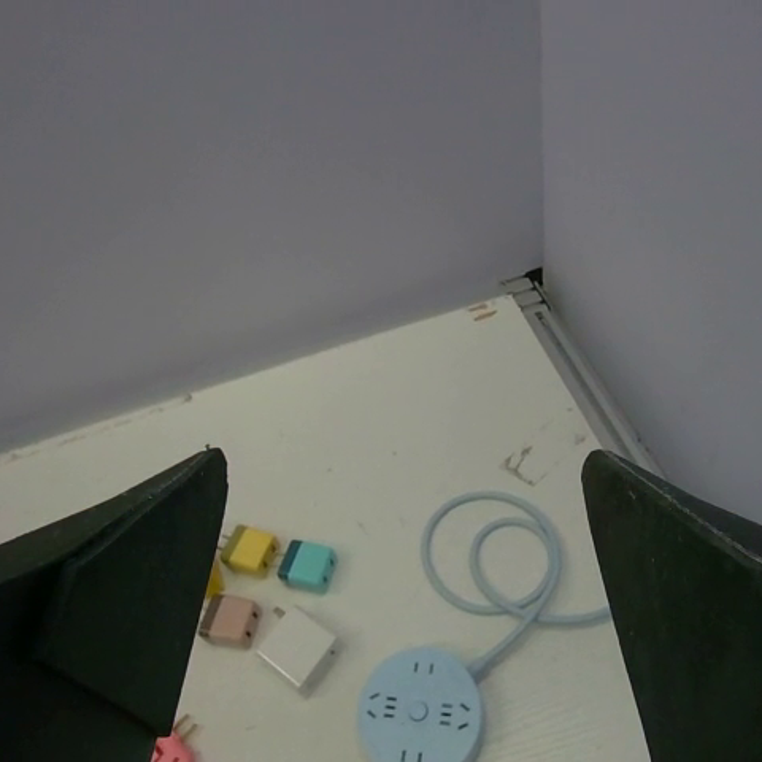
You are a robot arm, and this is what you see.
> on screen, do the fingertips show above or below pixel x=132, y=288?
The fingertips appear below pixel x=132, y=288 in the 2D image.
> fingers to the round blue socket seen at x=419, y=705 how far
Distance is 43.0cm.
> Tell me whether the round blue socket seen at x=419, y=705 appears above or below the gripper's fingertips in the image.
In the image, the round blue socket seen at x=419, y=705 is below the gripper's fingertips.
